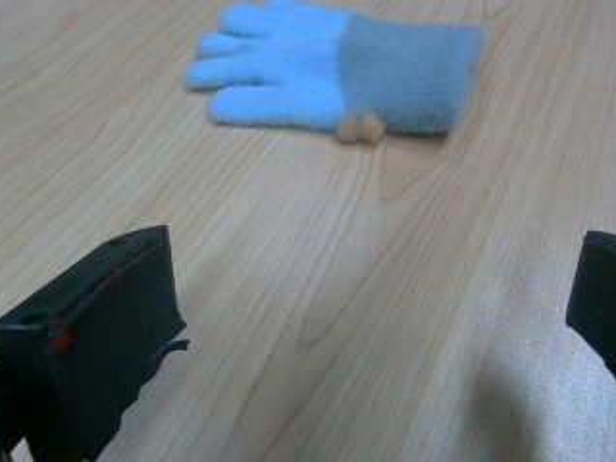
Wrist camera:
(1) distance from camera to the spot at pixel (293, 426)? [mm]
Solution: 110 mm.
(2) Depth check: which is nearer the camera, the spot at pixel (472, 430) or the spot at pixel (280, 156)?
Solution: The spot at pixel (472, 430).
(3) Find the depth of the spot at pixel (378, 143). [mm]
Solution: 165 mm.
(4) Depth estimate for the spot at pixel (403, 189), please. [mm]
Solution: 150 mm.
